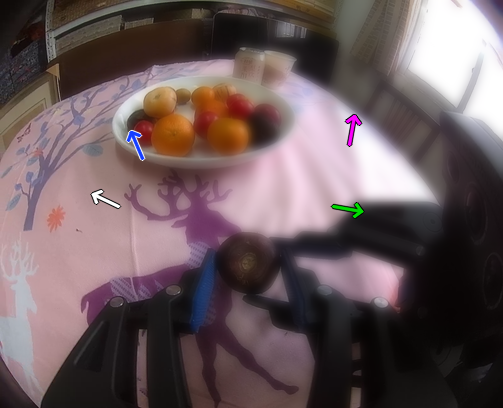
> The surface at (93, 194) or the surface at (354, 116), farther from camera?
From the camera's viewpoint, the farther of the surface at (93, 194) and the surface at (354, 116) is the surface at (354, 116).
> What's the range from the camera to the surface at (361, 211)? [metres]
The surface at (361, 211) lies at roughly 0.120 m from the camera.
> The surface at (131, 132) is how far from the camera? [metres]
From the viewpoint of this photo, the surface at (131, 132) is 0.202 m away.
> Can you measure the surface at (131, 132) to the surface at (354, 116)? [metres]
Taking depth into account, the surface at (131, 132) and the surface at (354, 116) are 0.428 m apart.
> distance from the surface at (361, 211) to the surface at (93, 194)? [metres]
The direct distance between the surface at (361, 211) and the surface at (93, 194) works out to 0.250 m.
